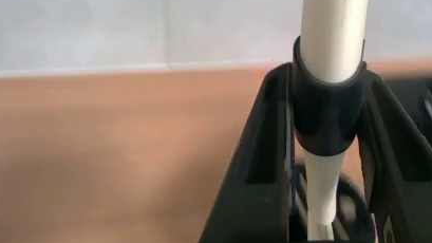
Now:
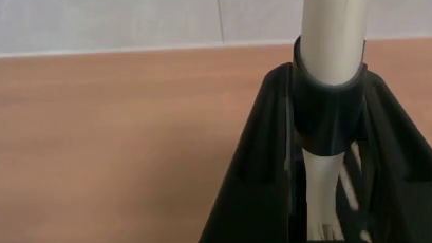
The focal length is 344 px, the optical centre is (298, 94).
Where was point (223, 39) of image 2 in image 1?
[171, 63]
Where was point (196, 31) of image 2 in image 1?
[146, 56]
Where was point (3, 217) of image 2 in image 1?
out of view
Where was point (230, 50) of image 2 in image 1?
[180, 75]
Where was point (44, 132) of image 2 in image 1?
[16, 162]
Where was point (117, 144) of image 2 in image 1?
[93, 170]
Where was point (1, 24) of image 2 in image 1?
out of view
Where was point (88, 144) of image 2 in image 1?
[65, 171]
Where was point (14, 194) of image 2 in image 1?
[3, 224]
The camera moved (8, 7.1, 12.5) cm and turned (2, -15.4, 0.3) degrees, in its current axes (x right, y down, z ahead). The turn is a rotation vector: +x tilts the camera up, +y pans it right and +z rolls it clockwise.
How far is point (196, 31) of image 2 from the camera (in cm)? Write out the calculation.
In image 1: (146, 56)
Lens distortion: small
Without the rotation = (146, 56) rotated by (-2, 15.4, -0.3) degrees = (247, 71)
Parallax in x = 247 - 196 = 51 px
Pixels from centre = 247 - 298 = -51 px
Depth = (focal length * move right - pixels from centre * move ahead) / parallax = (344 * 8 - (-51) * 12.5) / 51 = (2752 - (-637.5)) / 51 = 3389.5 / 51 = 66.5 cm
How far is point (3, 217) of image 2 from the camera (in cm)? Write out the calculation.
In image 1: out of view, so can't triangulate
Depth ~ 37.7 cm
